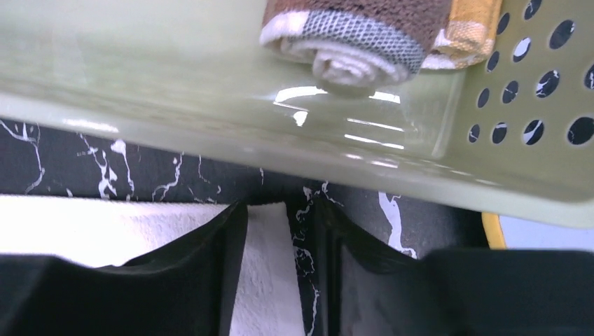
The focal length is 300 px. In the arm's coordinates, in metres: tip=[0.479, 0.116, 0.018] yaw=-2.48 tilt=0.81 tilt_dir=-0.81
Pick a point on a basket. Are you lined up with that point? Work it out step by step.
Basket: pixel (153, 75)
Where the gripper would land if it went straight down: (281, 204)
Error right in the image ≈ -0.063 m
Error up in the image ≈ 0.066 m
Image right, in the arm's axes = (cos(yaw), sin(yaw)) = (cos(-2.48), sin(-2.48)) = (-0.789, -0.614)
Image up, in the arm's axes = (-sin(yaw), cos(yaw)) = (0.614, -0.789)
Move = error right × image right + error up × image up = -0.063 × (-0.789, -0.614) + 0.066 × (0.614, -0.789) = (0.090, -0.013) m
Target = tip + move = (0.479, 0.116) + (0.090, -0.013) = (0.569, 0.103) m
Length of the move = √(0.090² + (-0.013)²) = 0.091 m
Lined up (within 0.02 m)? 0.091 ≥ 0.02, so no
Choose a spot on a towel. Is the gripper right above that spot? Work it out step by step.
Towel: pixel (363, 40)
Where the gripper would land if it went straight down: (281, 204)
Error right in the image ≈ 0.031 m
Error up in the image ≈ 0.058 m
Image right, in the arm's axes = (cos(yaw), sin(yaw)) = (cos(-2.48), sin(-2.48)) = (-0.789, -0.614)
Image up, in the arm's axes = (-sin(yaw), cos(yaw)) = (0.614, -0.789)
Move = error right × image right + error up × image up = 0.031 × (-0.789, -0.614) + 0.058 × (0.614, -0.789) = (0.011, -0.065) m
Target = tip + move = (0.479, 0.116) + (0.011, -0.065) = (0.490, 0.051) m
Length of the move = √(0.011² + (-0.065)²) = 0.066 m
Lined up (within 0.02 m)? 0.066 ≥ 0.02, so no
